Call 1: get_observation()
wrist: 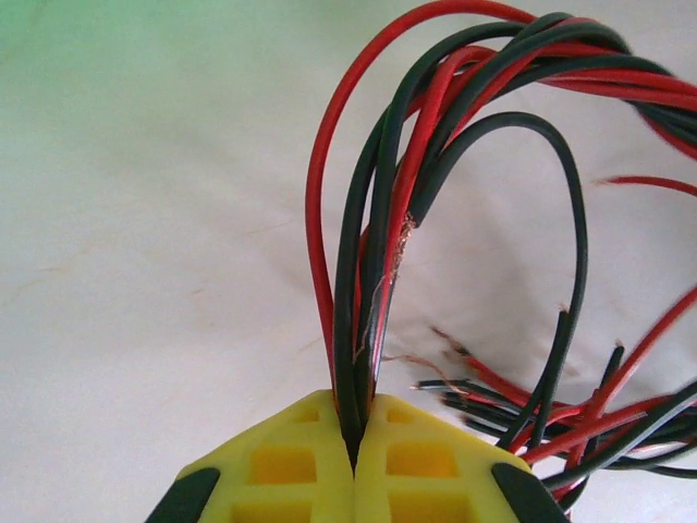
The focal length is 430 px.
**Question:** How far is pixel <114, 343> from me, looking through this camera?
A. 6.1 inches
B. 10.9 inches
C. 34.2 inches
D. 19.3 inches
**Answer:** A

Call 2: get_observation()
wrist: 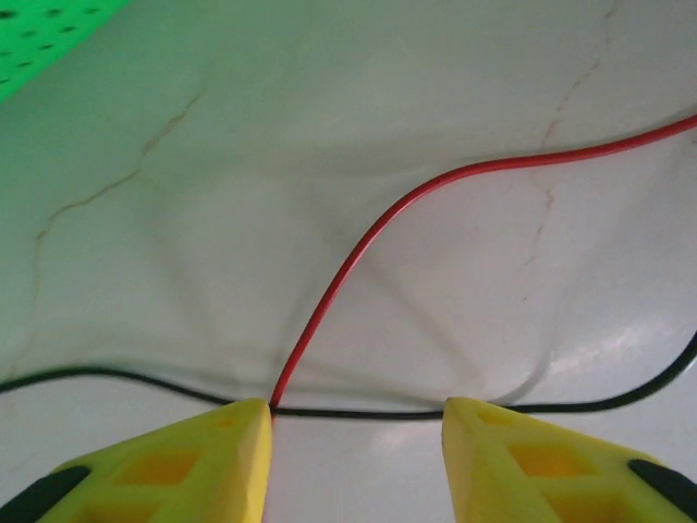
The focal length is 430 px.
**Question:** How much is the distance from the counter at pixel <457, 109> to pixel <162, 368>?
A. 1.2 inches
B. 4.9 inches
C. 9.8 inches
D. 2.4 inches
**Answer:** B

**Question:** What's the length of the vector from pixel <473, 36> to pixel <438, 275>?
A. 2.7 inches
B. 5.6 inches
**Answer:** A

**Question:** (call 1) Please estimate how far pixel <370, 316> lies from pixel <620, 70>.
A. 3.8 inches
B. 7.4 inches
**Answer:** A

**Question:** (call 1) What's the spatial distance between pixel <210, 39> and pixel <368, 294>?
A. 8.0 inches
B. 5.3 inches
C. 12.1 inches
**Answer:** B

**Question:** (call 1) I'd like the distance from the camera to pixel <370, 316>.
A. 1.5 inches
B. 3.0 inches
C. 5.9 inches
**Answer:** B

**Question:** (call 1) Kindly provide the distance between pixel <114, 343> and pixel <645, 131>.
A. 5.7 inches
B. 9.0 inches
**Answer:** B

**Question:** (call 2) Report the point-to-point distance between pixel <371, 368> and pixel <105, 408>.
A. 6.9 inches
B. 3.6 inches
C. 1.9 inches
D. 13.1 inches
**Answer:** B

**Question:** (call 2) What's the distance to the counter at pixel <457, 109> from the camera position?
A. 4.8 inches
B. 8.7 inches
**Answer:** A

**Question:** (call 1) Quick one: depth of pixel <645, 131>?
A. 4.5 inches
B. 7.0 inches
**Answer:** B

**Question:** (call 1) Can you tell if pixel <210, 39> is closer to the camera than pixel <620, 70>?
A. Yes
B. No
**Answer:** B

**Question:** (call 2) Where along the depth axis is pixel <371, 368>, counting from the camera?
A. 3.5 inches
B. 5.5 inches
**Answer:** B

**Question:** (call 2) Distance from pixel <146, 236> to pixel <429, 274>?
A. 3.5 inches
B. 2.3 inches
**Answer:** A

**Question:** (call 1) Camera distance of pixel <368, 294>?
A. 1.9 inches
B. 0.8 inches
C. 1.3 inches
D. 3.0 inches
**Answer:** D

